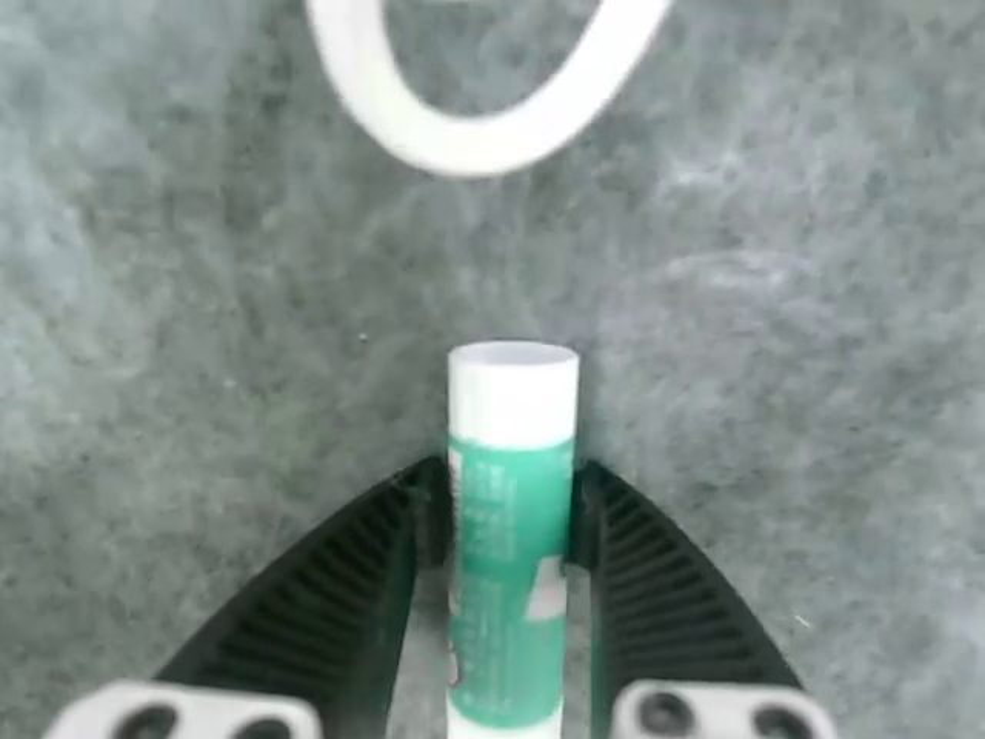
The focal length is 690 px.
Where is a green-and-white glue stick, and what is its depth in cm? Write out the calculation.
Location: (511, 439)
Edges: (456, 539), (567, 541)
Span in the image = sqrt((567 - 456)^2 + (541 - 539)^2) = 111 px
Real span ≈ 1.9 cm
Depth = focal length * real span / span in the image = 690 * 1.9 / 111 = 11.8 cm
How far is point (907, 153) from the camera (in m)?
0.104
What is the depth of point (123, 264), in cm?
10.9
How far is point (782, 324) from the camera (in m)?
0.111
